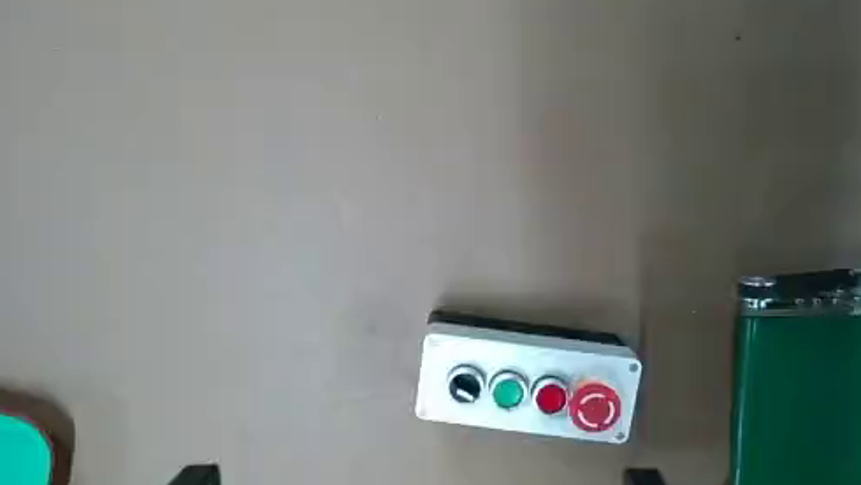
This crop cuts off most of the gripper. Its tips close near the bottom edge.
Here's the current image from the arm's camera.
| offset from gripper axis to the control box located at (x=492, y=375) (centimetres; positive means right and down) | [2.5, 8.7] |
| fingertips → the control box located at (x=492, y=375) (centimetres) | 37.5 |
